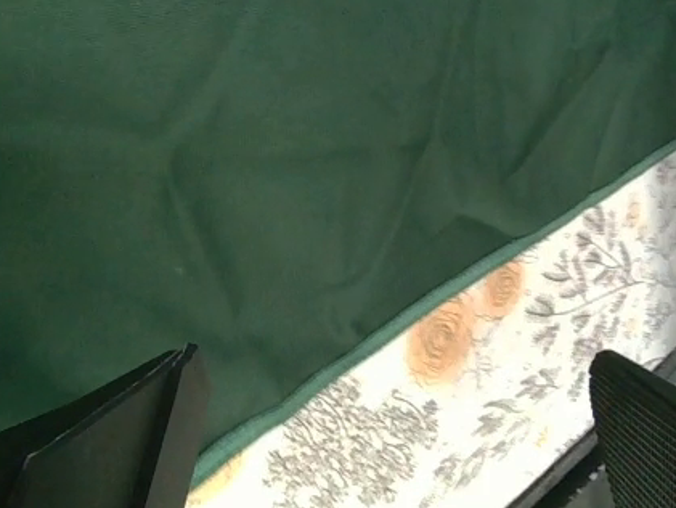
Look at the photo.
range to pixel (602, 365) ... 135 mm.
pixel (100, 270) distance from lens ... 173 mm.
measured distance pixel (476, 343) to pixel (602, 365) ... 151 mm.
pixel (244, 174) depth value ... 195 mm.
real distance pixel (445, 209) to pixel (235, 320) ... 95 mm.
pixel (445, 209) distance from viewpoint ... 255 mm.
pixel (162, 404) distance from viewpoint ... 127 mm.
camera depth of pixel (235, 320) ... 201 mm.
